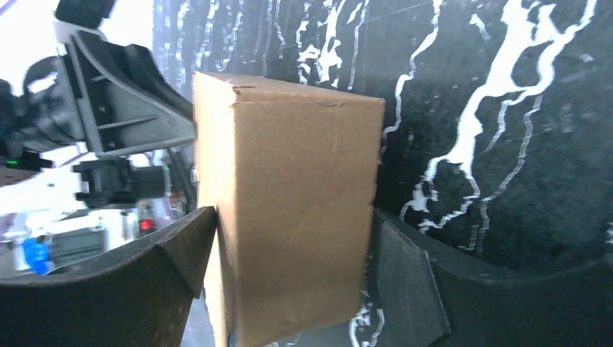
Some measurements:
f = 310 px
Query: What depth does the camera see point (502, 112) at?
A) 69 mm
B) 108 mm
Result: B) 108 mm
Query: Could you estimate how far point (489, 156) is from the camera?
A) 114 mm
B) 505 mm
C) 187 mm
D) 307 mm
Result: A) 114 mm
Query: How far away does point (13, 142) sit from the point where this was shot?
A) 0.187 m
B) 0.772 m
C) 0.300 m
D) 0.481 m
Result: C) 0.300 m
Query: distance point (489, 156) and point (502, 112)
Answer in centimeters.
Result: 1.6 cm
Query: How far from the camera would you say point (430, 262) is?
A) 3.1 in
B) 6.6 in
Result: A) 3.1 in
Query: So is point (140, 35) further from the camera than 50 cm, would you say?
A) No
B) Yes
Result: B) Yes
